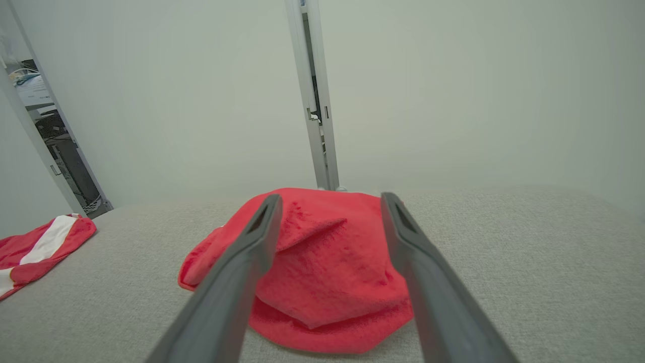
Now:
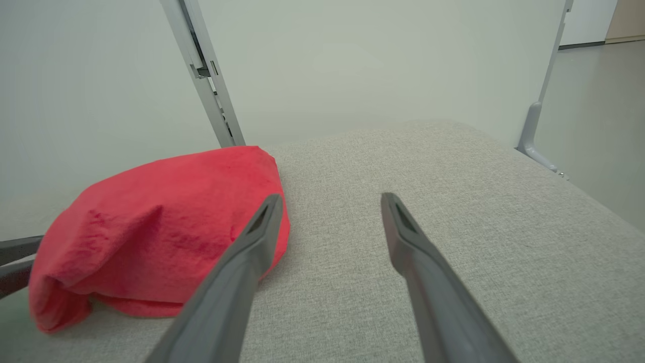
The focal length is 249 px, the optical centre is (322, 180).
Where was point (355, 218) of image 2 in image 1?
[493, 292]
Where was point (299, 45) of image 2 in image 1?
[408, 99]
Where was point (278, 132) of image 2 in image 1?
[372, 175]
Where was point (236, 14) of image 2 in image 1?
[354, 70]
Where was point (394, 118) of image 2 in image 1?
[499, 175]
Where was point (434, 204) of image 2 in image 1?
[587, 294]
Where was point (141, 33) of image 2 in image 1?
[272, 82]
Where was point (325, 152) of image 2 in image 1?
[441, 209]
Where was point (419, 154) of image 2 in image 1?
[555, 229]
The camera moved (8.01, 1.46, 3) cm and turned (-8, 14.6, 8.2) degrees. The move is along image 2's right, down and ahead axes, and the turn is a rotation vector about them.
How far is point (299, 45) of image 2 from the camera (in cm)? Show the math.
Match in image 1: (408, 99)
Lens distortion: small
Corrected for the turn = (408, 99) rotated by (8, -14.6, -8.2) degrees = (330, 56)
Disparity in x = 330 - 299 = 31 px
Pixels from centre = 330 - 322 = 8 px
Depth = (focal length * move right - pixels from centre * move ahead) / disparity = (249 * 8.01 - 8 * 3) / 31 = (1994.49 - 24) / 31 = 1970.49 / 31 = 63.6 cm
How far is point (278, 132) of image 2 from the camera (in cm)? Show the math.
Match in image 1: (372, 175)
Lens distortion: small
Corrected for the turn = (372, 175) rotated by (8, -14.6, -8.2) degrees = (305, 138)
Disparity in x = 305 - 278 = 27 px
Pixels from centre = 305 - 322 = -17 px
Depth = (focal length * move right - pixels from centre * move ahead) / disparity = (249 * 8.01 - (-17) * 3) / 27 = (1994.49 - (-51)) / 27 = 2045.49 / 27 = 75.8 cm
